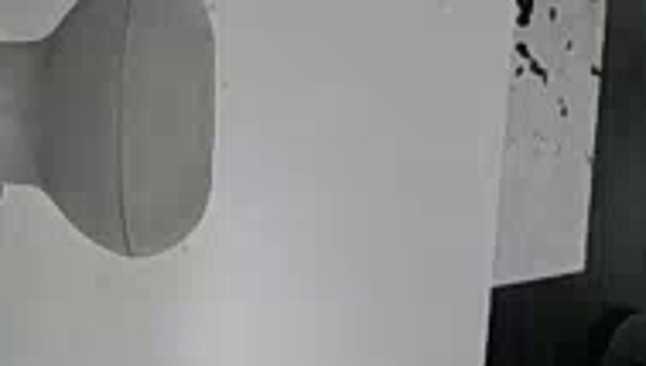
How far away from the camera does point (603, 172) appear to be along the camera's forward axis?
6.541 feet

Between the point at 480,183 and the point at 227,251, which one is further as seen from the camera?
the point at 480,183

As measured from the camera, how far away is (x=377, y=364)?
1.378 feet

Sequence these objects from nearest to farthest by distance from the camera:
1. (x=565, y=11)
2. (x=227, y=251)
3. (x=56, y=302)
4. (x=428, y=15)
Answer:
(x=56, y=302) → (x=227, y=251) → (x=428, y=15) → (x=565, y=11)

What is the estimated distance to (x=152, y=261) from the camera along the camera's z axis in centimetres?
31.9

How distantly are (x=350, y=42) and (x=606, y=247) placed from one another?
1.845 m

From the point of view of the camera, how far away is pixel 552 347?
6.404ft

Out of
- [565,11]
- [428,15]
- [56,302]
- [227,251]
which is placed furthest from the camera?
[565,11]

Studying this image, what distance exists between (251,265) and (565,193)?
1.660 m

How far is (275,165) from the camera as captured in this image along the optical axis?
1.159 feet

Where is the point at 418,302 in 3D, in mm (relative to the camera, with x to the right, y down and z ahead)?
(51, 66, 434)

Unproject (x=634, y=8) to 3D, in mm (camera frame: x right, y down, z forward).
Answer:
(794, -455, 1985)

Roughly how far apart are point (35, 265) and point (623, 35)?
194.4cm

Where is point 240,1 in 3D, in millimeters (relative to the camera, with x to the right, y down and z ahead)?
(-37, -81, 326)

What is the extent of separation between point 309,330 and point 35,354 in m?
0.141

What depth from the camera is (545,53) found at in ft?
5.788

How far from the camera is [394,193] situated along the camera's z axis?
409 mm

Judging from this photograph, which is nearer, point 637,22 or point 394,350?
point 394,350

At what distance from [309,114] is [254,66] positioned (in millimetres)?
40

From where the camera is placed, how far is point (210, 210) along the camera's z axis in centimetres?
33.4

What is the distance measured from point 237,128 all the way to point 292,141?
0.033m

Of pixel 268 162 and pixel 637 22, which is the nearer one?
pixel 268 162

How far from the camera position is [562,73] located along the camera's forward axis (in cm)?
182.2
